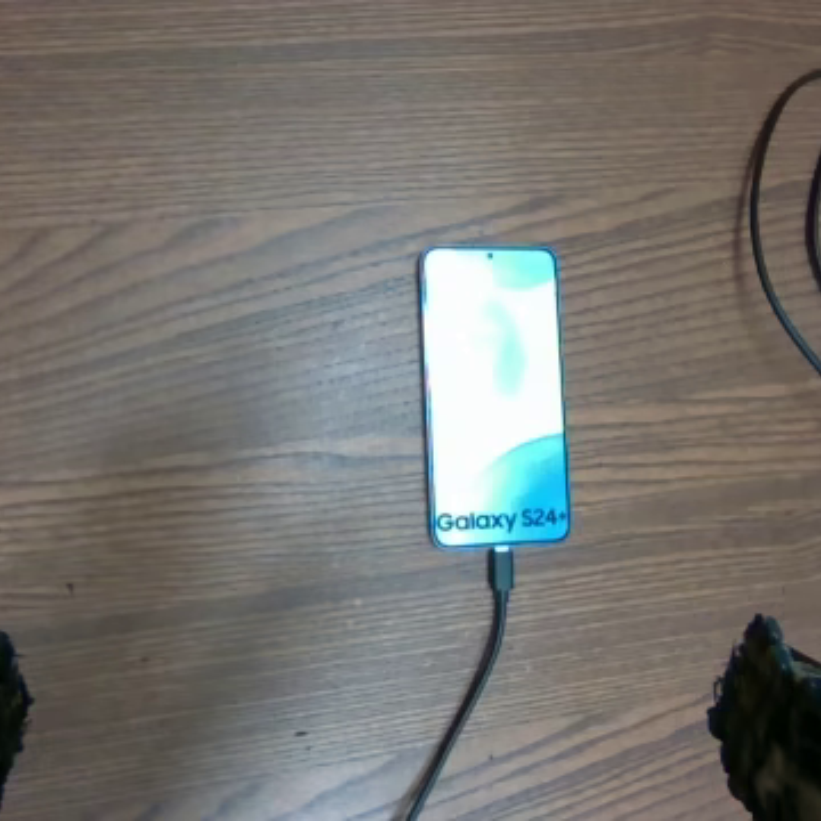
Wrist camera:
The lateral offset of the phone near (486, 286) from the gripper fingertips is 5.4 cm to the right.
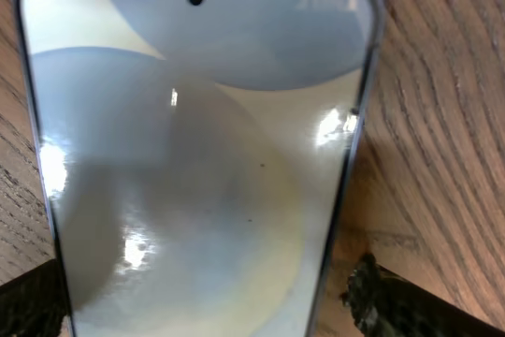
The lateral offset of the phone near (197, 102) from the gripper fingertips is 0.4 cm to the left.
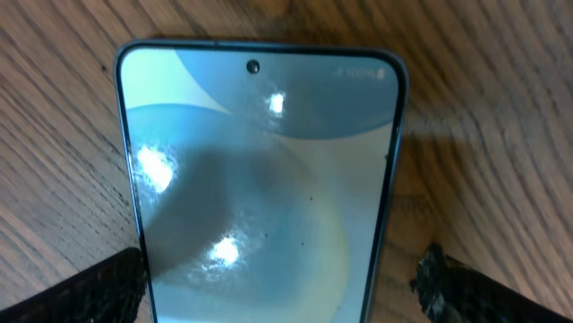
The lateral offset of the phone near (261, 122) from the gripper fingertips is 0.6 cm to the left.
